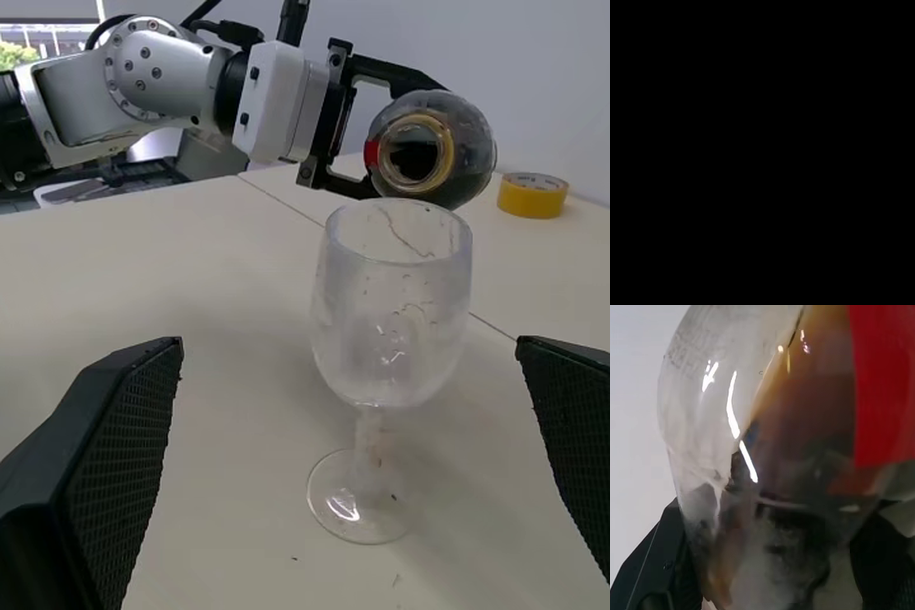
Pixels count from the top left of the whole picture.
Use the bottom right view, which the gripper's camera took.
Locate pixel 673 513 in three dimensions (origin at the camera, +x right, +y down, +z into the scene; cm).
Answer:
(-2.2, 1.4, 7.6)

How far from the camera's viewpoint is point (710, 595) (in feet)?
0.246

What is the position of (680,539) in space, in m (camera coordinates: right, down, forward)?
(-0.019, 0.019, 0.069)

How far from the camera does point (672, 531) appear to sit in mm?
71

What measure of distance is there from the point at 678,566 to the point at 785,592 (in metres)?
0.026

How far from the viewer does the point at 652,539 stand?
2.80 inches

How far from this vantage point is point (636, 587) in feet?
0.198

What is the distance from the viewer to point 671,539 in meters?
0.070

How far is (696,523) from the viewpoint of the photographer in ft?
0.222

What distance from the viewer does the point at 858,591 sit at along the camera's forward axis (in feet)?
0.256

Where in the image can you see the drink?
[812,460]

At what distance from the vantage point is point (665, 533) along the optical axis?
71 millimetres
